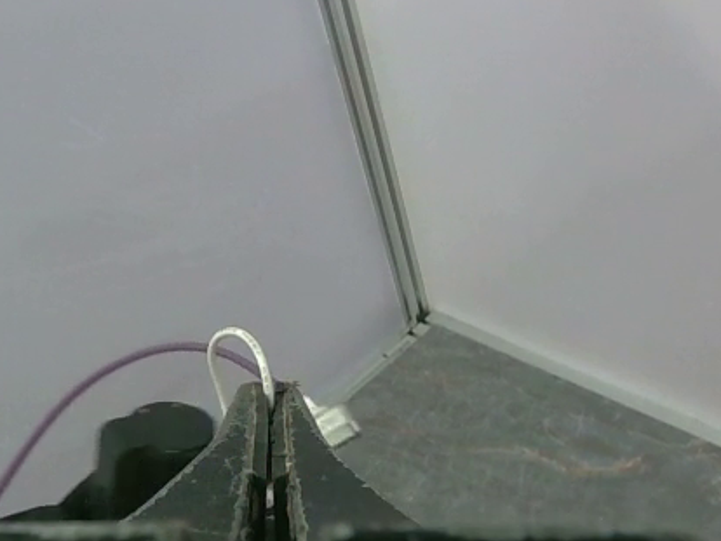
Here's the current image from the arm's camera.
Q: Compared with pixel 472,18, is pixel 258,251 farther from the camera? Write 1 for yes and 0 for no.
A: 1
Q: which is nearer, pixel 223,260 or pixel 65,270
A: Pixel 65,270
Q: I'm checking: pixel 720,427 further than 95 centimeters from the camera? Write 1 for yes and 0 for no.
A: 0
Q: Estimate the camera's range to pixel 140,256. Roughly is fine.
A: 74 centimeters
